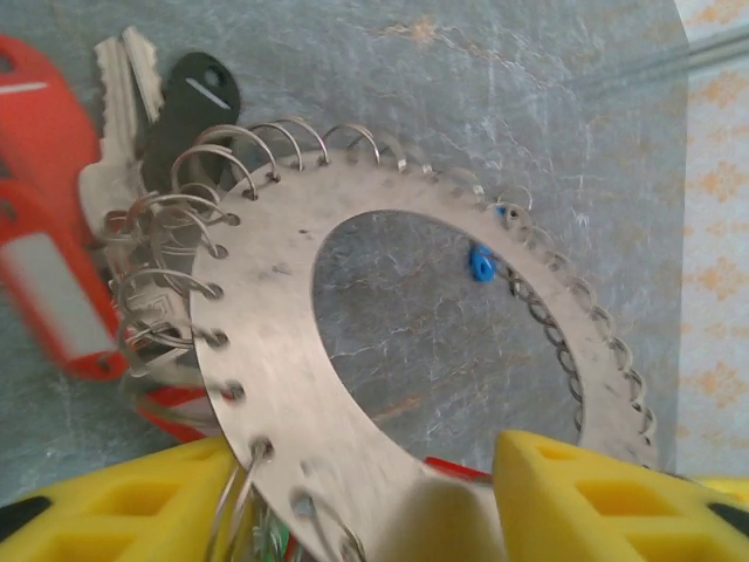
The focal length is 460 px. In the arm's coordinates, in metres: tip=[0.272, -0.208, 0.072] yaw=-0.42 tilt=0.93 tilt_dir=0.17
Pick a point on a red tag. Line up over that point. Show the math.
Red tag: pixel (46, 269)
Going straight down, the gripper lands at: (374, 452)
Offset right in the picture ≈ -0.043 m
Offset up in the picture ≈ 0.039 m
Picture right, in the arm's axes = (cos(yaw), sin(yaw)) = (cos(-0.42), sin(-0.42)) = (0.913, -0.408)
Picture up, in the arm's axes = (-sin(yaw), cos(yaw)) = (0.408, 0.913)
Move = offset right × picture right + offset up × picture up = -0.043 × (0.913, -0.408) + 0.039 × (0.408, 0.913) = (-0.023, 0.053) m
Goal = tip + move = (0.272, -0.208) + (-0.023, 0.053) = (0.249, -0.155) m
Distance to move = √((-0.023)² + 0.053²) = 0.058 m
Lined up before moving (within 0.02 m)? 0.058 ≥ 0.02, so no
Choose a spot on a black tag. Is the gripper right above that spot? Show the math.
Black tag: pixel (193, 94)
Going straight down, the gripper lands at: (374, 452)
Offset right in the picture ≈ -0.008 m
Offset up in the picture ≈ 0.089 m
Picture right, in the arm's axes = (cos(yaw), sin(yaw)) = (cos(-0.42), sin(-0.42)) = (0.913, -0.408)
Picture up, in the arm's axes = (-sin(yaw), cos(yaw)) = (0.408, 0.913)
Move = offset right × picture right + offset up × picture up = -0.008 × (0.913, -0.408) + 0.089 × (0.408, 0.913) = (0.029, 0.085) m
Goal = tip + move = (0.272, -0.208) + (0.029, 0.085) = (0.301, -0.123) m
Distance to move = √(0.029² + 0.085²) = 0.090 m
Lined up (within 0.02 m)? 0.090 ≥ 0.02, so no
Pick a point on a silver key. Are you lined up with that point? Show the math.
Silver key: pixel (117, 105)
Going straight down, the gripper lands at: (374, 452)
Offset right in the picture ≈ -0.027 m
Offset up in the picture ≈ 0.082 m
Picture right, in the arm's axes = (cos(yaw), sin(yaw)) = (cos(-0.42), sin(-0.42)) = (0.913, -0.408)
Picture up, in the arm's axes = (-sin(yaw), cos(yaw)) = (0.408, 0.913)
Move = offset right × picture right + offset up × picture up = -0.027 × (0.913, -0.408) + 0.082 × (0.408, 0.913) = (0.009, 0.086) m
Goal = tip + move = (0.272, -0.208) + (0.009, 0.086) = (0.281, -0.122) m
Distance to move = √(0.009² + 0.086²) = 0.086 m
Lined up (within 0.02 m)? 0.086 ≥ 0.02, so no
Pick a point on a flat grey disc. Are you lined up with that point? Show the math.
Flat grey disc: pixel (291, 351)
Going straight down, the gripper lands at: (374, 452)
Offset right in the picture ≈ -0.011 m
Offset up in the picture ≈ 0.020 m
Picture right, in the arm's axes = (cos(yaw), sin(yaw)) = (cos(-0.42), sin(-0.42)) = (0.913, -0.408)
Picture up, in the arm's axes = (-sin(yaw), cos(yaw)) = (0.408, 0.913)
Move = offset right × picture right + offset up × picture up = -0.011 × (0.913, -0.408) + 0.020 × (0.408, 0.913) = (-0.002, 0.023) m
Goal = tip + move = (0.272, -0.208) + (-0.002, 0.023) = (0.270, -0.185) m
Distance to move = √((-0.002)² + 0.023²) = 0.023 m
Lined up (within 0.02 m)? 0.023 ≥ 0.02, so no
